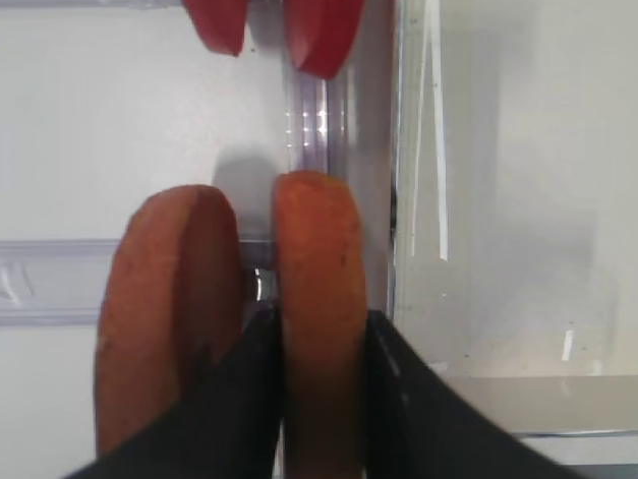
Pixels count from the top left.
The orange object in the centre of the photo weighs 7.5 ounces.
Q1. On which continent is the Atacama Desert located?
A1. South America

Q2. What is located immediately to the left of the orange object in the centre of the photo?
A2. A reddish-brown object

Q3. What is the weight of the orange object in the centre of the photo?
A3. 7.5 ounces

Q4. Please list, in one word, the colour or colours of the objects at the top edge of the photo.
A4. Red

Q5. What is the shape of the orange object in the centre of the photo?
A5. Long with a rounded end

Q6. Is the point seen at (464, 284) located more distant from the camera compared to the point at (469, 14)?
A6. Yes.

